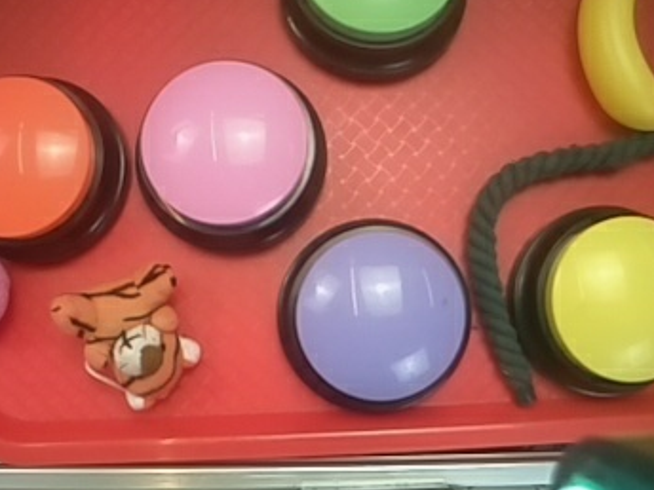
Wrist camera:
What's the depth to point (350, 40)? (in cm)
28.7cm
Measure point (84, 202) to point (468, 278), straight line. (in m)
0.178m
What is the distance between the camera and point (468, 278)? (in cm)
29.5cm
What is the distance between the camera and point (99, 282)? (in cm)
29.4cm
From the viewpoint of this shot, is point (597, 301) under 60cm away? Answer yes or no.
yes
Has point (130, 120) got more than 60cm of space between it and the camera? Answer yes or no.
no
